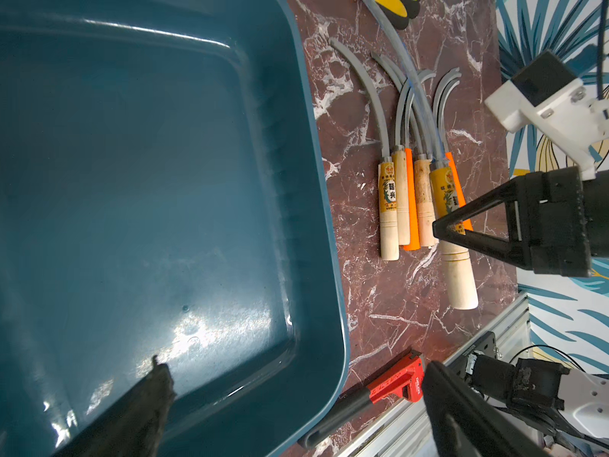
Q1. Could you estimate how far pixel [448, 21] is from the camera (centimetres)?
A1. The depth is 48.0 cm.

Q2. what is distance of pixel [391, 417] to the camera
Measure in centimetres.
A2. Close to 38.3 cm.

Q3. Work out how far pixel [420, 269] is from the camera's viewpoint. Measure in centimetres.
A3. About 42.6 cm.

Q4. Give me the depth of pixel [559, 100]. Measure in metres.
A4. Depth: 0.185 m.

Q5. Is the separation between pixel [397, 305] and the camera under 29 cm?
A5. no

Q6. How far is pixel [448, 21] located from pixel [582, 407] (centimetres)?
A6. approx 60.2 cm

